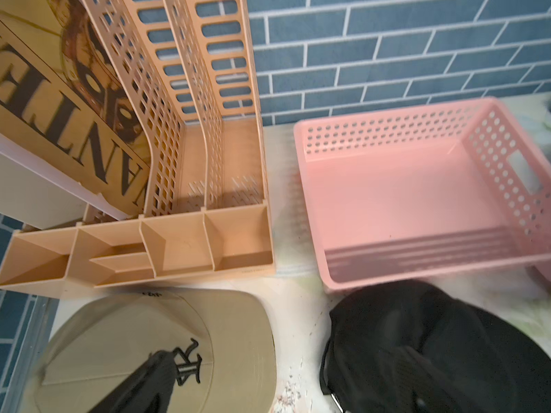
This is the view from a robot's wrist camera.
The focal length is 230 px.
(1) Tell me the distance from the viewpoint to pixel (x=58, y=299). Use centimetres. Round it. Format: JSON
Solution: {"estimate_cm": 36}
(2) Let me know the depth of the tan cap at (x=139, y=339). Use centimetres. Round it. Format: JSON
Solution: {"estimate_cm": 23}
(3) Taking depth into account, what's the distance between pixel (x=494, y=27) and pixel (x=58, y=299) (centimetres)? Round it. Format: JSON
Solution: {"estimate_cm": 83}
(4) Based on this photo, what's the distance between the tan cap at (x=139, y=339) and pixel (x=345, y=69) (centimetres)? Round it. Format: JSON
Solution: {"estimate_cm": 50}
